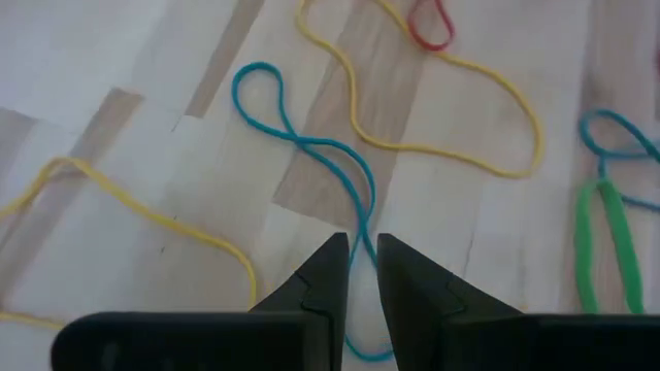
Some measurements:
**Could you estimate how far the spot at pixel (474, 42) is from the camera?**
18.6 cm

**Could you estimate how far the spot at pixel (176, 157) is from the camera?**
14.7 cm

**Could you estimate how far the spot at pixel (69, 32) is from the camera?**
15.9 cm

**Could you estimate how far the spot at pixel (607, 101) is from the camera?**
18.4 cm

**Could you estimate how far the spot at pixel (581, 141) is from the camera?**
17.4 cm

